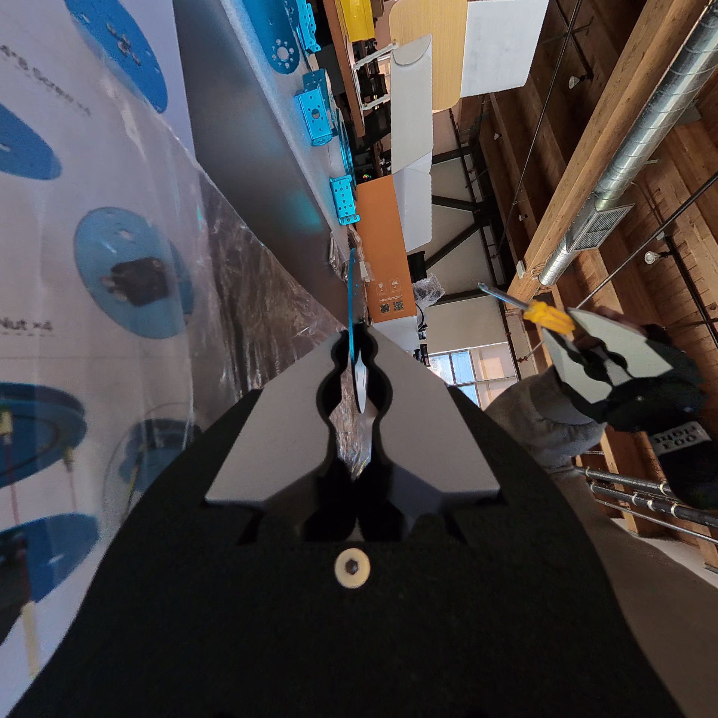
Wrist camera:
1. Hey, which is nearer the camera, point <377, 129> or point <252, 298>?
Going with point <252, 298>.
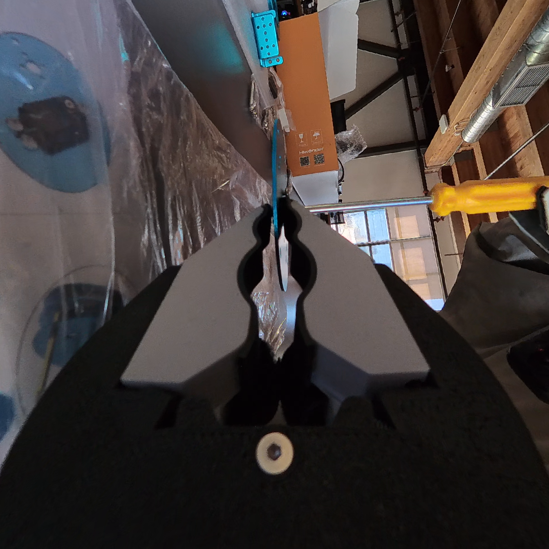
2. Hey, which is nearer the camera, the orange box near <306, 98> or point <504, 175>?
Going with the orange box near <306, 98>.
